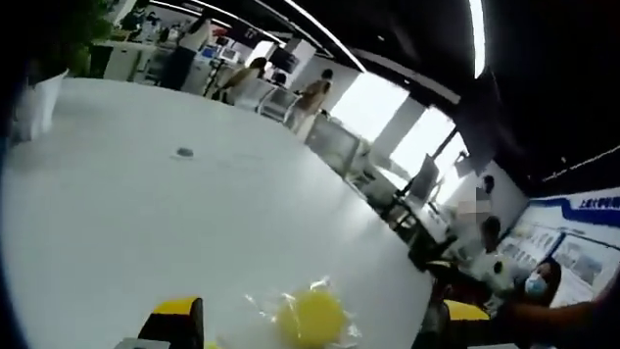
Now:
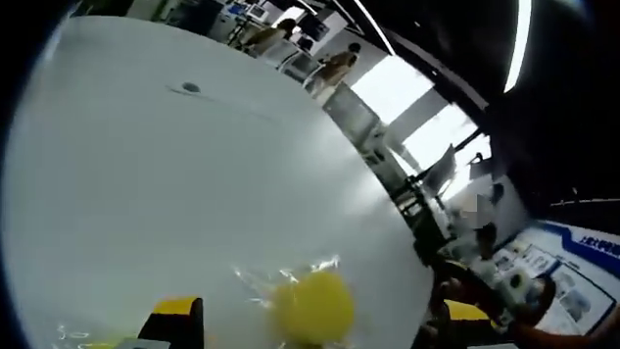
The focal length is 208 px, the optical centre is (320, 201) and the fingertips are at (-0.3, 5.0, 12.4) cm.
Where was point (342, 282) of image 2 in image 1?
[330, 295]
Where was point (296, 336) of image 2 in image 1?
[298, 342]
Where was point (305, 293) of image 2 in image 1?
[300, 306]
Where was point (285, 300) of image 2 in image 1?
[285, 313]
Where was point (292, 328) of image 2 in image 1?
[293, 334]
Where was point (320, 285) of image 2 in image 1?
[312, 299]
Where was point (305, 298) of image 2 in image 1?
[300, 310]
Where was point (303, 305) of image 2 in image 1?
[299, 315]
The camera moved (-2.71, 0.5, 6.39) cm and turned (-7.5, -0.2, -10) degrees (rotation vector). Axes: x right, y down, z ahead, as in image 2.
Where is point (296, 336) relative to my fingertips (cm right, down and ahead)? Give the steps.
In image 1: (298, 342)
Lens distortion: too large to triangulate
Depth ≈ 15.3 cm
Right of the camera ≈ -2.1 cm
Down from the camera ≈ 11.8 cm
From the fingertips = (right, down, depth) - fingertips = (-2.1, 11.8, 15.3) - (-0.3, 5.0, 12.4) = (-1.8, 6.8, 2.9) cm
Would closing now pinch that exact spot? no
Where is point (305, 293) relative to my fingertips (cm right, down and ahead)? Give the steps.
In image 1: (300, 306)
Lens distortion: too large to triangulate
Depth ≈ 17.1 cm
Right of the camera ≈ -1.4 cm
Down from the camera ≈ 8.1 cm
From the fingertips = (right, down, depth) - fingertips = (-1.4, 8.1, 17.1) - (-0.3, 5.0, 12.4) = (-1.1, 3.1, 4.7) cm
Would closing now pinch that exact spot? no
